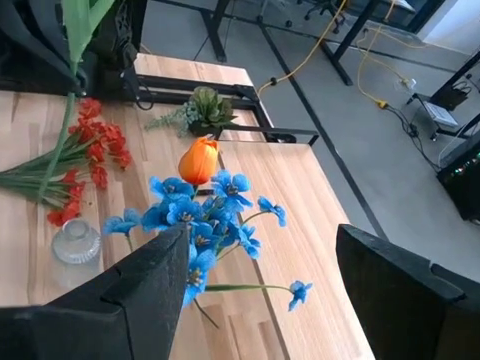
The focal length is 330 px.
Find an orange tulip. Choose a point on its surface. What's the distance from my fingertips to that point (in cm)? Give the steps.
Where the fingertips would meet: pixel (270, 234), depth: about 10.9 cm
Orange tulip: pixel (198, 161), depth: about 28.3 cm
Ahead = object depth - fingertip depth = 28.3 - 10.9 = 17.4 cm
Right of the fingertips: about -4.5 cm
Down from the fingertips: about -3.4 cm
Total distance = sqrt(ahead^2 + right^2 + down^2) = sqrt(17.4^2 + (-4.5)^2 + (-3.4)^2) = 18.3 cm
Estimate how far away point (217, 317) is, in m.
0.516
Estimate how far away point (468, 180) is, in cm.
254.7
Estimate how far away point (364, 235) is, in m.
0.093
